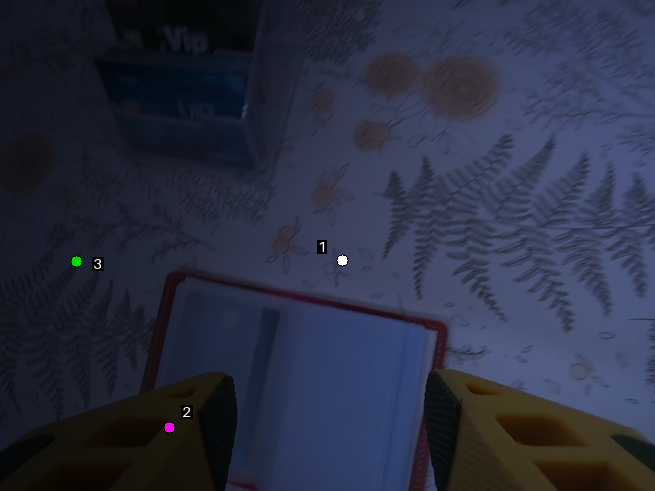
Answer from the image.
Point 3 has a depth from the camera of 10.1 inches.
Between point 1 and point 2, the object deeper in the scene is point 1.
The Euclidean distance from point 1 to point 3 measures 6.8 inches.
